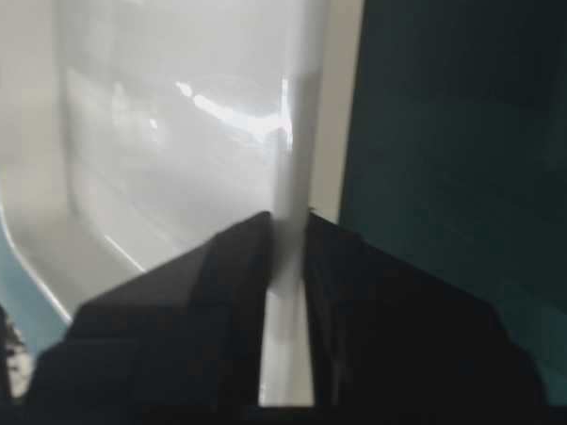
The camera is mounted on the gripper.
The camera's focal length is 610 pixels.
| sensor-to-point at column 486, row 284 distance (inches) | 5.9 |
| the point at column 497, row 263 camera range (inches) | 5.8 |
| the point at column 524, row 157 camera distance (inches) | 5.3 |
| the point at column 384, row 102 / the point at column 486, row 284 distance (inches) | 2.1 |
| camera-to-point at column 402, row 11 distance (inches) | 6.0 |
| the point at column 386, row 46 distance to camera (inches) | 6.3 |
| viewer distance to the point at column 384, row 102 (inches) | 6.4 |
